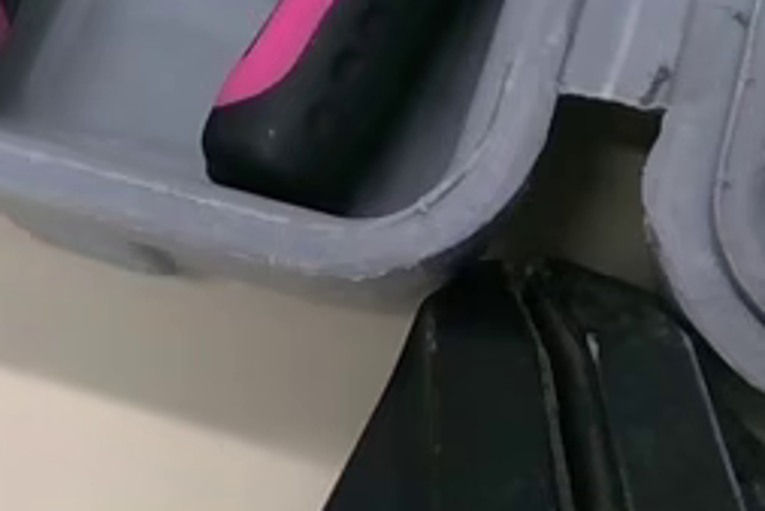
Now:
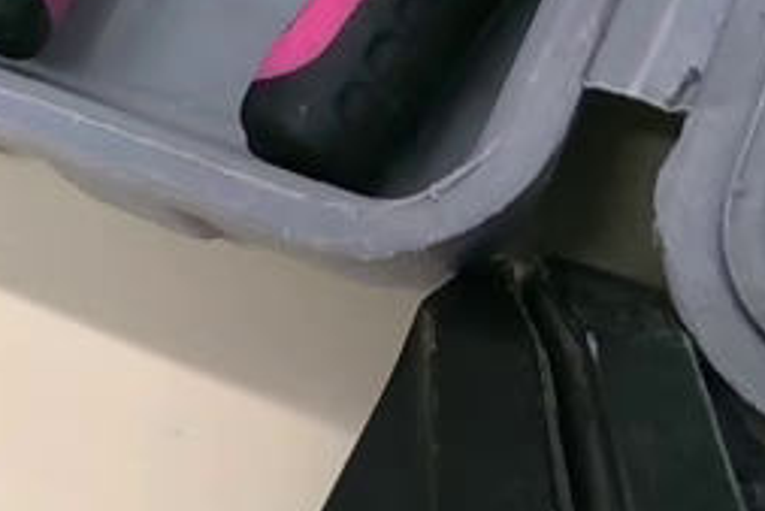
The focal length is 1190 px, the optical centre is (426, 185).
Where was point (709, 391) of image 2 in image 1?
on the gripper
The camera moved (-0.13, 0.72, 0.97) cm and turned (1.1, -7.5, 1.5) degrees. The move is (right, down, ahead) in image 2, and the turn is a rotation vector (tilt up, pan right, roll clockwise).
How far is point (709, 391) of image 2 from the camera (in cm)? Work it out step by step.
In image 1: it moves with the camera, so can't triangulate
Estimated depth ≈ 7.3 cm
